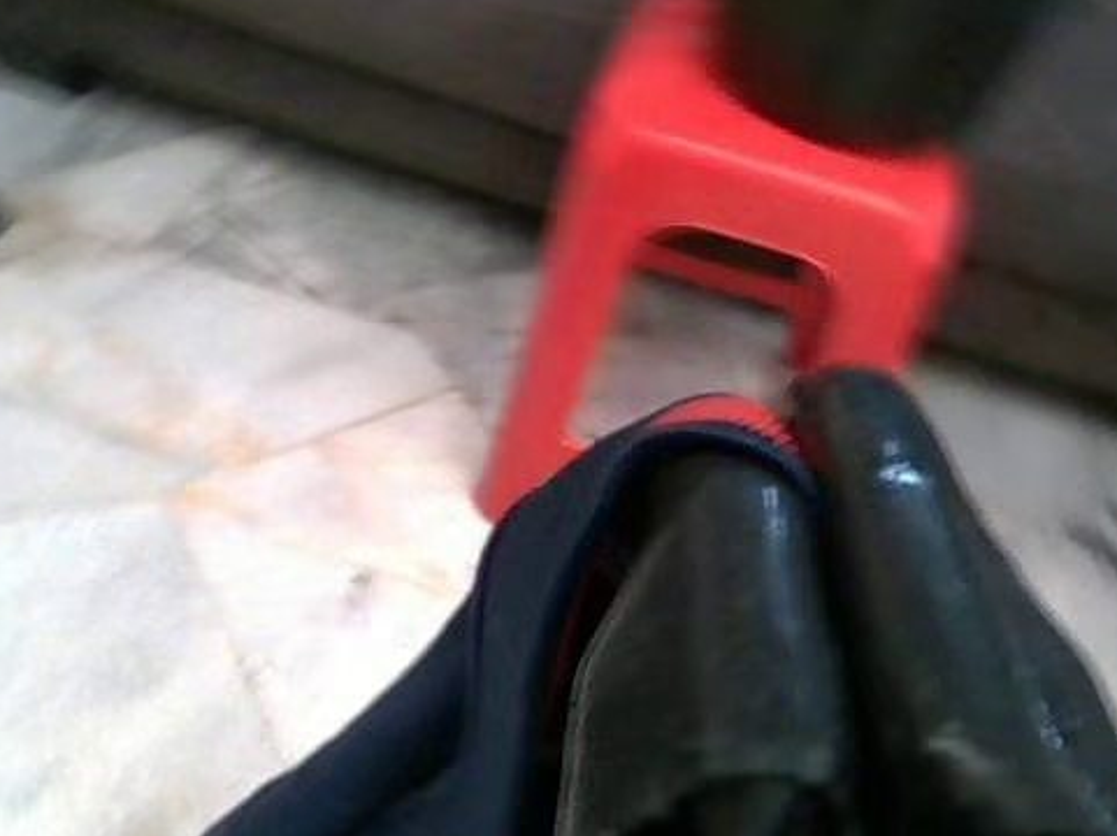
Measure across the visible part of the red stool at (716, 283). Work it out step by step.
Physical span ~ 29.2 cm
Edges: (548, 238), (913, 337)
Span in pixels = sqrt((913 - 548)**2 + (337 - 238)**2) = 378 px
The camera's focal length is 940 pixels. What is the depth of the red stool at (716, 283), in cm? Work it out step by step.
Depth = focal length * physical span / span in pixels = 940 * 29.2 / 378 = 72.6 cm
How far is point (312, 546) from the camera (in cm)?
86.1
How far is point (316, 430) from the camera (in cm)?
93.7
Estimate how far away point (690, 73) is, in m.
0.722
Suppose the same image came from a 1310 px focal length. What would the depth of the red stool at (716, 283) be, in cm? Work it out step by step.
Depth = focal length * physical span / span in pixels = 1310 * 29.2 / 378 = 101.2 cm
